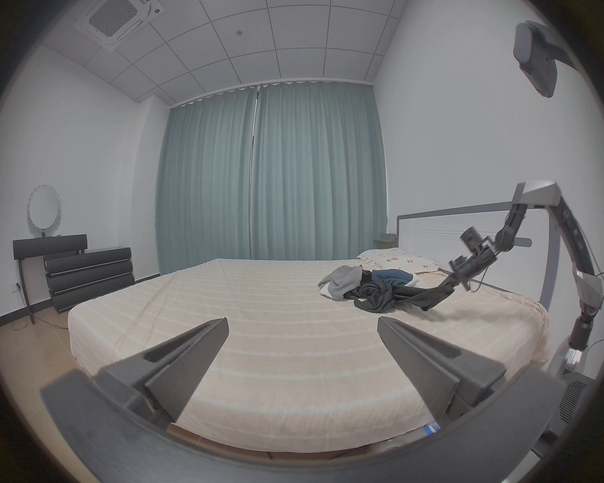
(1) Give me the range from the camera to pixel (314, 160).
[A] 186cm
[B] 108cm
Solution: [A] 186cm
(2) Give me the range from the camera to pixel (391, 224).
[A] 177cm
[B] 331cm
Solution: [A] 177cm
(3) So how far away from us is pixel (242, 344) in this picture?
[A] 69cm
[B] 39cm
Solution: [B] 39cm
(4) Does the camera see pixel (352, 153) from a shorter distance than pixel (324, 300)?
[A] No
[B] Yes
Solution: [A] No
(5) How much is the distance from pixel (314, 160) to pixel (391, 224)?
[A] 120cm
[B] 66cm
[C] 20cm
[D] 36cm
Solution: [A] 120cm
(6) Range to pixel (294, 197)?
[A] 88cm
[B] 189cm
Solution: [B] 189cm
